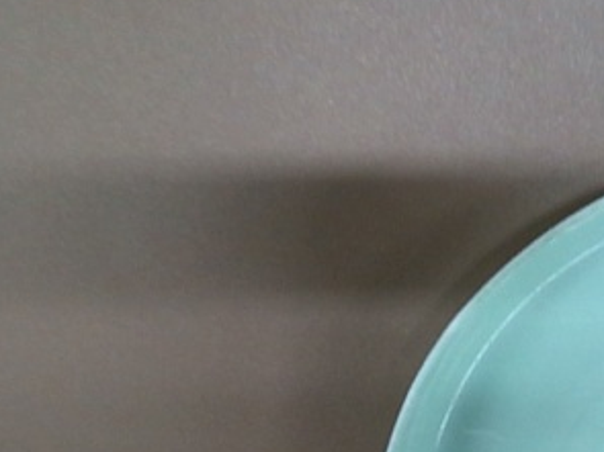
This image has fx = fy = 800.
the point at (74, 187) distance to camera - 199 mm
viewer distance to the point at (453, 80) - 181 mm
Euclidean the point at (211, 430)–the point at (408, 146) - 85 mm
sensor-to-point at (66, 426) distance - 207 mm
